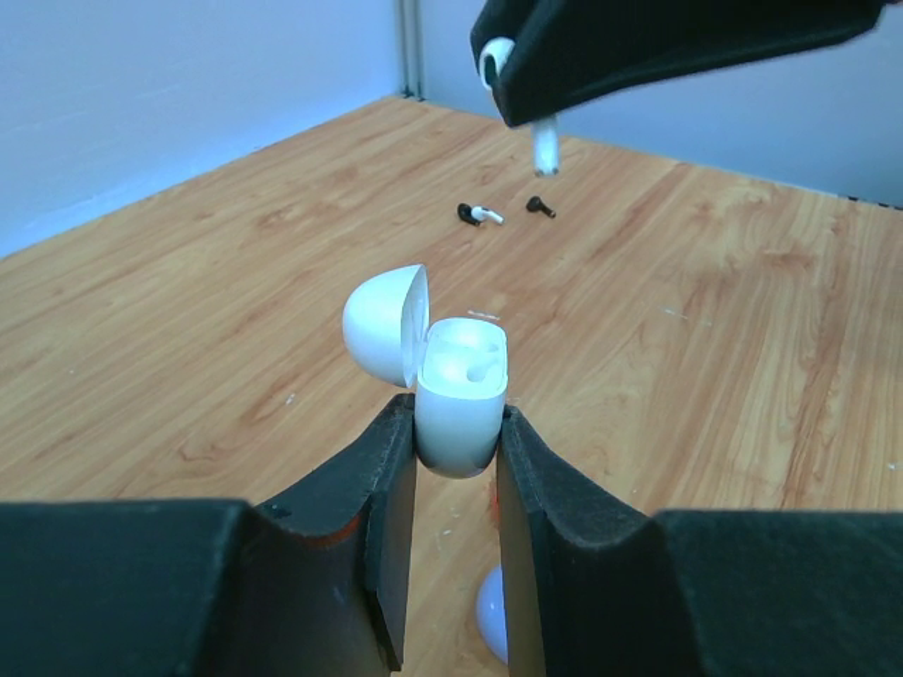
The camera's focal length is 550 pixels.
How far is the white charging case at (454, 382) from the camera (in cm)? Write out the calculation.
Actual size ≈ 4.7 cm
Endpoints: (382, 274), (496, 446)
Size in the image = √((496 - 382)² + (446 - 274)²) = 206 px
Distance = focal length · actual size / size in the image = 550 · 4.7 / 206 = 12.5 cm
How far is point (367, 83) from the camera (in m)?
0.836
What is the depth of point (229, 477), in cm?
31.6
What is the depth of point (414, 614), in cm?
26.0
